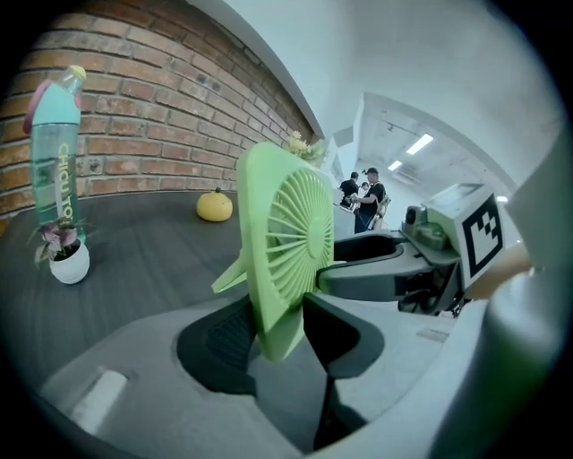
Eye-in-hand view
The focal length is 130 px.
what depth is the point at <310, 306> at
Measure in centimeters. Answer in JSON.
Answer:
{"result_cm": 8.5}
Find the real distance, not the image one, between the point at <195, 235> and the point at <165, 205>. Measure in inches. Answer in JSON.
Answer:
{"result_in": 7.3}
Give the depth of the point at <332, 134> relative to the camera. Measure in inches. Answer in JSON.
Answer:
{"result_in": 43.9}
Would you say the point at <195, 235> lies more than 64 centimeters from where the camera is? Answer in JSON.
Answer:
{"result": false}
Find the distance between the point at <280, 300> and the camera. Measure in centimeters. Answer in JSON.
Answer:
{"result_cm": 8.5}
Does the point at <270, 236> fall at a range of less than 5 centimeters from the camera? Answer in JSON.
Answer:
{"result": false}
